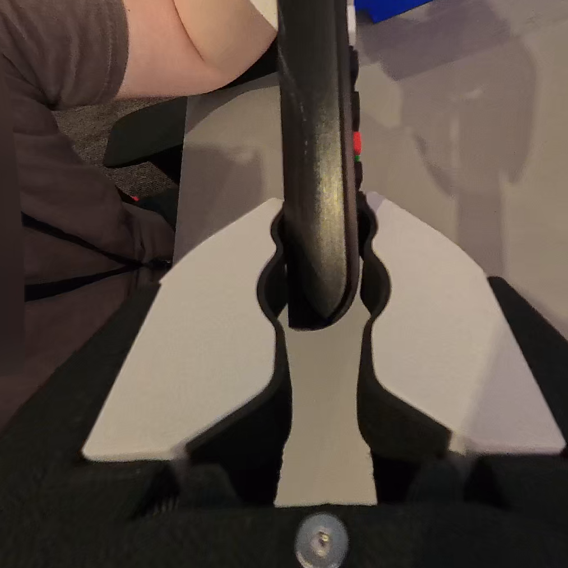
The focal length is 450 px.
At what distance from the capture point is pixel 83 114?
6.259 ft

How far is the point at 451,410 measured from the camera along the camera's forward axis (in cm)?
6.9

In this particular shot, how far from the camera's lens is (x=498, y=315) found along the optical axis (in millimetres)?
84

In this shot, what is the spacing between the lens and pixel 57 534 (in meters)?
0.062

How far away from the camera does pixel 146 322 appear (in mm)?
90

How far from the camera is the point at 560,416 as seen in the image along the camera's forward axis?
6.7cm

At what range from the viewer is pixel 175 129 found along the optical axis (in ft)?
2.156

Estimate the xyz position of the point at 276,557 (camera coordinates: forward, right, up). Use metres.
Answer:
(0.054, 0.000, -0.029)

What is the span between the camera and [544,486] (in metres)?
0.060

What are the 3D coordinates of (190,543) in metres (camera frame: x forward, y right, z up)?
(0.056, -0.010, -0.028)

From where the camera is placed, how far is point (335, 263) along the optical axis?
0.357ft

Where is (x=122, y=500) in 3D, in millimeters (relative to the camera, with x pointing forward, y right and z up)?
(65, -20, -27)
